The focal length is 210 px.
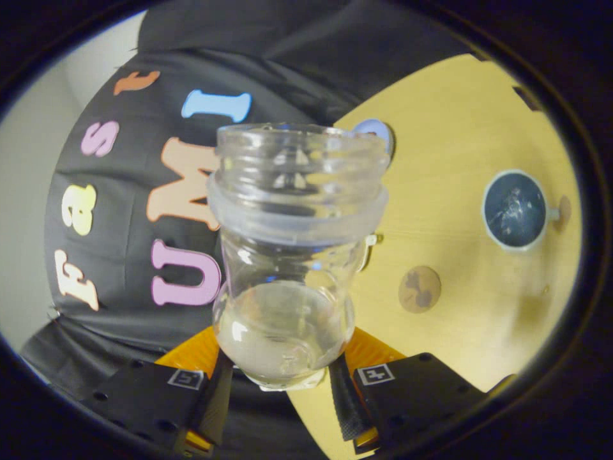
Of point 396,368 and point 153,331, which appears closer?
point 396,368

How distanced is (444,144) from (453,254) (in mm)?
221

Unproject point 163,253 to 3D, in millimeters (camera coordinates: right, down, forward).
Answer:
(-533, 100, 651)

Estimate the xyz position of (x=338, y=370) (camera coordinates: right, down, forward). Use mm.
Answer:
(18, 78, 79)

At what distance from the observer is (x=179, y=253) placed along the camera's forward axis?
67.2 centimetres

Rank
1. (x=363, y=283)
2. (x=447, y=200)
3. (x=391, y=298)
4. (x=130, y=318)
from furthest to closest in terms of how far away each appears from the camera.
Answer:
(x=130, y=318) → (x=363, y=283) → (x=391, y=298) → (x=447, y=200)

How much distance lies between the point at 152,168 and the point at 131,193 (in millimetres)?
140

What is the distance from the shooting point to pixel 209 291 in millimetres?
715

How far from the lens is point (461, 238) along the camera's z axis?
250 mm

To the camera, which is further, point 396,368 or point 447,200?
point 447,200

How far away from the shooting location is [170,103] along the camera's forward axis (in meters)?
0.586

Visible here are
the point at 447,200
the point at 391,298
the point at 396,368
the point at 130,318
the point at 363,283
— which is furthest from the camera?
the point at 130,318

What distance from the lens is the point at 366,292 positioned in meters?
0.408

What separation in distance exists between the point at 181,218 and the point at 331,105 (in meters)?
0.802

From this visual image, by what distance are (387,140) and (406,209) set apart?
19.9cm

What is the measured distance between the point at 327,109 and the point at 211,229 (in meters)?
0.729

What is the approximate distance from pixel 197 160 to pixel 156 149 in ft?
0.657

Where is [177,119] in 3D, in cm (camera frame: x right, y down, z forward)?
(-49.9, -52.7, 61.1)

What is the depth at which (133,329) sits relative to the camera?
59.3 cm

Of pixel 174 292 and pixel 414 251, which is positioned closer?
pixel 414 251

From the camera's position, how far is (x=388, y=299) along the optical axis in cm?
34.9

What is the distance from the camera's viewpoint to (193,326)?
694mm

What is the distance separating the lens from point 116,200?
563mm
